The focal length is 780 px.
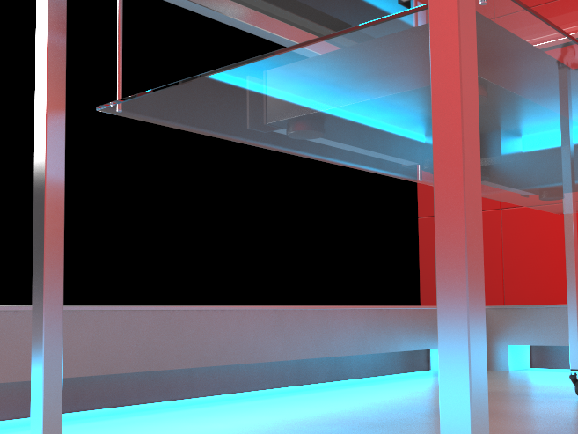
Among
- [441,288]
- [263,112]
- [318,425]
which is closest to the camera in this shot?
[441,288]

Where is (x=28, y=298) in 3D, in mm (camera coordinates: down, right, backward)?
(260, -823, -2490)

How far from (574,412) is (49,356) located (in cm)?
126

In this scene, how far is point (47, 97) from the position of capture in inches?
35.4

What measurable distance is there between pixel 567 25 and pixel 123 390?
137 cm

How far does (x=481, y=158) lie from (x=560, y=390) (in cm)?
119

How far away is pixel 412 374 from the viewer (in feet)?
9.46

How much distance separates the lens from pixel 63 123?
35.8 inches

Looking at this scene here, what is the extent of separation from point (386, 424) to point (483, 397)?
1.09 meters

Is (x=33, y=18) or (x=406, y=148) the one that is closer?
(x=406, y=148)

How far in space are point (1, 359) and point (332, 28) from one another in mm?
917

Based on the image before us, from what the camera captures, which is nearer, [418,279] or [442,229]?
[442,229]

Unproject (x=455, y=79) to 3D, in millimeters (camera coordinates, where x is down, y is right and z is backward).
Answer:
(-95, 115, -542)

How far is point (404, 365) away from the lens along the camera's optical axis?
117 inches

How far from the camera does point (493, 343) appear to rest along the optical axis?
9.91 ft

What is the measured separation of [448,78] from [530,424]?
1167 millimetres

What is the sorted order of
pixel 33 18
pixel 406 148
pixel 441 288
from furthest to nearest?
pixel 33 18 → pixel 406 148 → pixel 441 288

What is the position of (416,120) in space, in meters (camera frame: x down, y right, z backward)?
(-0.13, 0.17, -1.02)

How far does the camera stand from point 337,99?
0.92 m

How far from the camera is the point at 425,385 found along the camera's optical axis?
244 cm

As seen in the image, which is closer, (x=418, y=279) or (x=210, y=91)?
(x=210, y=91)

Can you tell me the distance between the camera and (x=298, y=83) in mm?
856

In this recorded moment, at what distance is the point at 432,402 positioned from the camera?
195 centimetres
